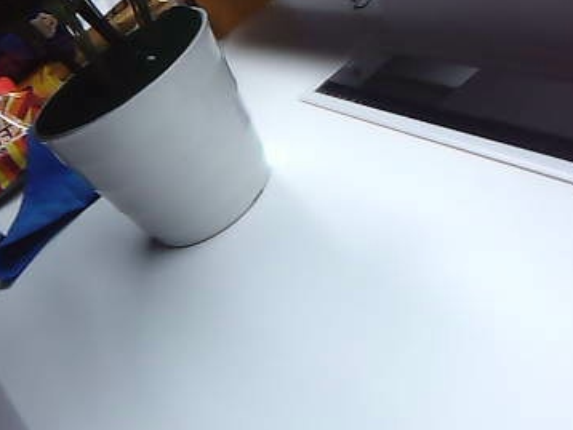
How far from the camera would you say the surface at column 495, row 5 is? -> 55 cm
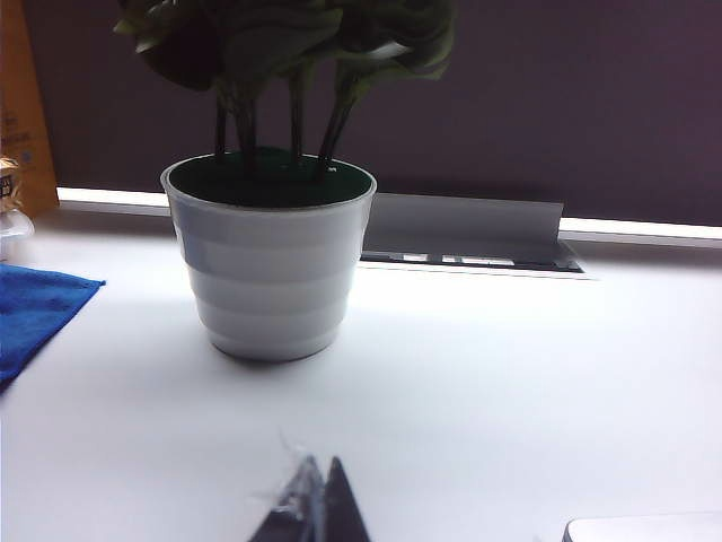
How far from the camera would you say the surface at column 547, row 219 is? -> 66 cm
